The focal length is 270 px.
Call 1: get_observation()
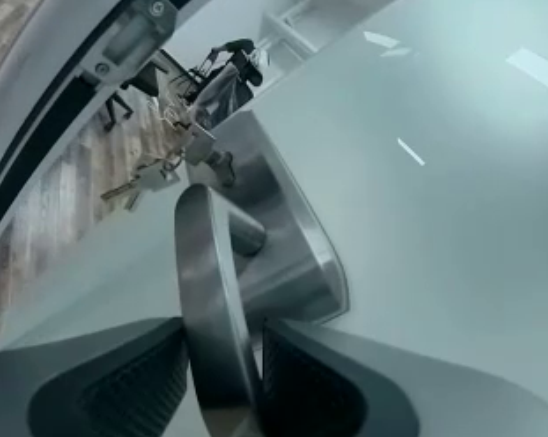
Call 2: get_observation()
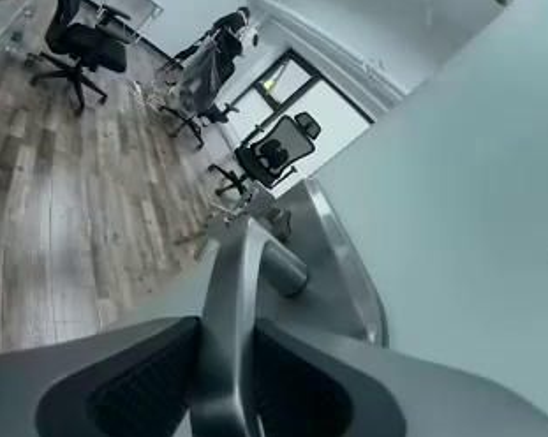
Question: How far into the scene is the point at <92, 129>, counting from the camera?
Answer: 56.7 in

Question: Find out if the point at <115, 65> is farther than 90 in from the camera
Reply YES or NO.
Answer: NO

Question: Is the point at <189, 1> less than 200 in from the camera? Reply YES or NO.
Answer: YES

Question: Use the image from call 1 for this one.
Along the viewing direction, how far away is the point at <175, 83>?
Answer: 126.6 in

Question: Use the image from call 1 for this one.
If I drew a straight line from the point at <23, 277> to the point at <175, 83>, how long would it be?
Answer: 131.9 in

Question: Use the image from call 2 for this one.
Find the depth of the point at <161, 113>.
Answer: 95.9 in

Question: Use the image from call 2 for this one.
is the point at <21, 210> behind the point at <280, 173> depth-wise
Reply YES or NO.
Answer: NO

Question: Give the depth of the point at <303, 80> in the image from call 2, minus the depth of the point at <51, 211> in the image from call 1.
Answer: 100.9 in

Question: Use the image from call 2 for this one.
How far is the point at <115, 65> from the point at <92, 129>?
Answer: 18.0 in

